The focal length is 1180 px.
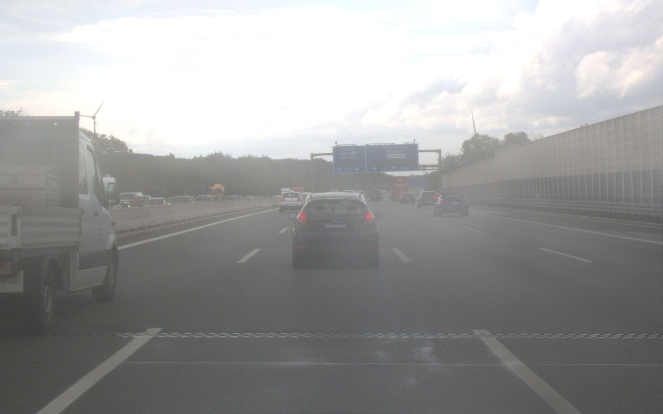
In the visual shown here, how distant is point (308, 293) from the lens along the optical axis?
56.5 ft

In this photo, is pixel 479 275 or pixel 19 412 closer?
pixel 19 412

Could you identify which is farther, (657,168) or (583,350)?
(657,168)

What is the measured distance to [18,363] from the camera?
10.1m

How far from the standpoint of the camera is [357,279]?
64.4 ft

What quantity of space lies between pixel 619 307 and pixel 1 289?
817cm

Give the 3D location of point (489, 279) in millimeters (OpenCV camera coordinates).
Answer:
(2635, 1259, 19501)

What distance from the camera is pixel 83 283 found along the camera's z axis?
45.0 feet

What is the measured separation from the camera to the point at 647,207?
184 ft

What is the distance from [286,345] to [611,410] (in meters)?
4.12

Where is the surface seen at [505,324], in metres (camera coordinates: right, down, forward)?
(1.95, 1.34, 13.10)

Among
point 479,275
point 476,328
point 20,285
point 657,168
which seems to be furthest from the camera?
point 657,168

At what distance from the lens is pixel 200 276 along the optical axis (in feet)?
66.9

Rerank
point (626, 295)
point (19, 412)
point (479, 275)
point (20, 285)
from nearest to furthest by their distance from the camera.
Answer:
1. point (19, 412)
2. point (20, 285)
3. point (626, 295)
4. point (479, 275)

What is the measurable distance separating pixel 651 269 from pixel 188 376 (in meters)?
14.3

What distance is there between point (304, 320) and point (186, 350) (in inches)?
103

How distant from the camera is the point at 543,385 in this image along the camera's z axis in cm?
920

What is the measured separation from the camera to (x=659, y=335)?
1232cm

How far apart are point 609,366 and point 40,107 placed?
608cm

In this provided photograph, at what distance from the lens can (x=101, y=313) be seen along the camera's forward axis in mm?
14645

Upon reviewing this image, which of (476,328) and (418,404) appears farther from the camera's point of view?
(476,328)

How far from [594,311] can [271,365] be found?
576cm

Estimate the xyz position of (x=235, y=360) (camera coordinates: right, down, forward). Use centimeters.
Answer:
(-83, 140, 1056)
